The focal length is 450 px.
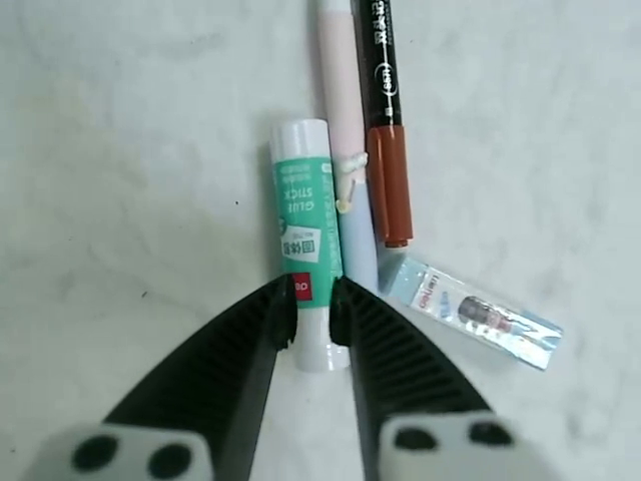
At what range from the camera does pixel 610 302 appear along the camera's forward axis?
0.592 feet

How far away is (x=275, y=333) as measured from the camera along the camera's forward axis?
0.121m

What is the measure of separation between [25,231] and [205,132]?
0.075 metres

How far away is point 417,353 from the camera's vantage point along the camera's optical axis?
0.107 m

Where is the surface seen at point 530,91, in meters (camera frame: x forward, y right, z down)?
(0.176, 0.078, -0.058)

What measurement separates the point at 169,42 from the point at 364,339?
134 mm

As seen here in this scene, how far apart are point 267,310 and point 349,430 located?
3.42 inches

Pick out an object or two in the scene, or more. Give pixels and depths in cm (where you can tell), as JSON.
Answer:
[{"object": "brown marker", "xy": [386, 150], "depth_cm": 16.6}, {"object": "pastel pen", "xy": [340, 120], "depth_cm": 16.8}, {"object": "glue stick", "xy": [305, 235], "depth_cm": 16.0}, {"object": "small clear packet", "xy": [471, 314]}]

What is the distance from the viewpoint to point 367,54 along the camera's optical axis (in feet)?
0.551

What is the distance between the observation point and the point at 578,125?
0.579ft

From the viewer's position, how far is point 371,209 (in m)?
0.173

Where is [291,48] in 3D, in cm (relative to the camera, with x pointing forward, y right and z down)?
(17.3, -1.5, -7.3)

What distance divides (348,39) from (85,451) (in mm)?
150

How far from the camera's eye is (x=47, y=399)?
0.167 m

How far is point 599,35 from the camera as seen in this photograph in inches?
6.91
